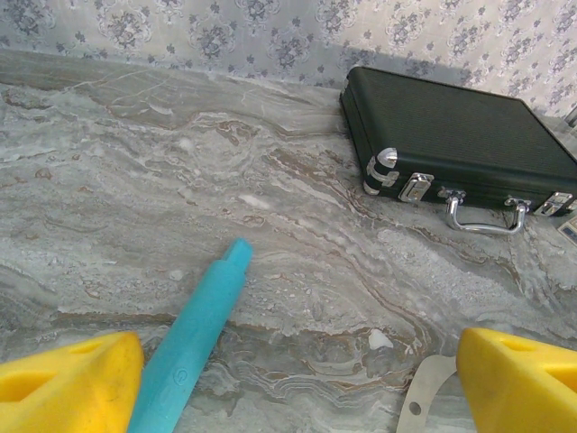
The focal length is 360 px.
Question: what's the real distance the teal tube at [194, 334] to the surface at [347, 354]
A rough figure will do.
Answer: 12 cm.

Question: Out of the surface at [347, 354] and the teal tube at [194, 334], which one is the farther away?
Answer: The surface at [347, 354].

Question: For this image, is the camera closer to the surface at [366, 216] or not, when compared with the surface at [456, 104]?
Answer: Yes.

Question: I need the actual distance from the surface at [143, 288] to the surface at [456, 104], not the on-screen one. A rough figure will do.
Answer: 45 cm.

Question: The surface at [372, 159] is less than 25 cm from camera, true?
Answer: No.

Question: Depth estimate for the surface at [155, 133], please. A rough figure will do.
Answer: 40 cm.

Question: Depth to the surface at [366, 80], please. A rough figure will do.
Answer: 47 cm.

